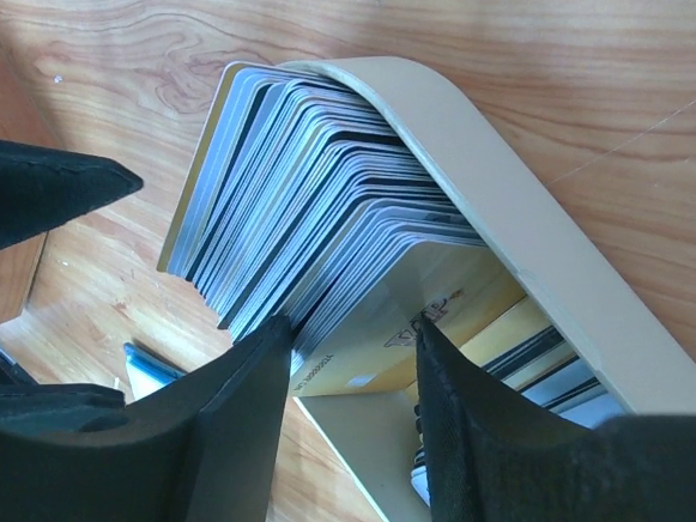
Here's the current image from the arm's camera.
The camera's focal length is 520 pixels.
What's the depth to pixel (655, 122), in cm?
11.7
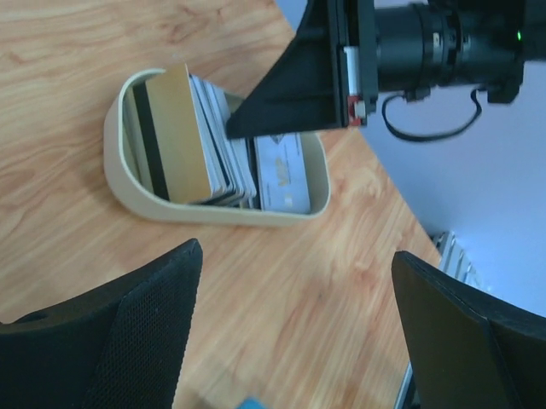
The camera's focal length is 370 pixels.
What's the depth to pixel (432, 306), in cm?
9.9
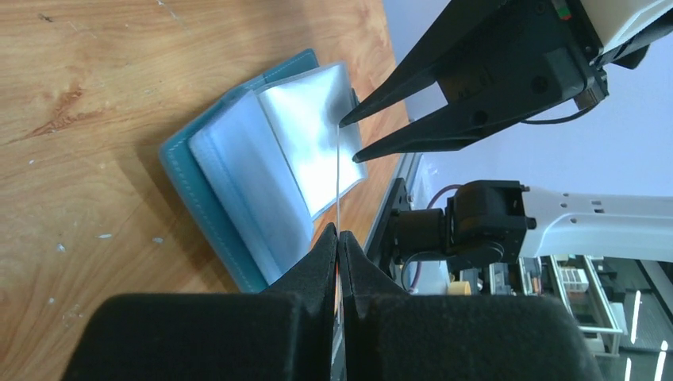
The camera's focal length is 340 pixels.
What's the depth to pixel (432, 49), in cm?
18.0
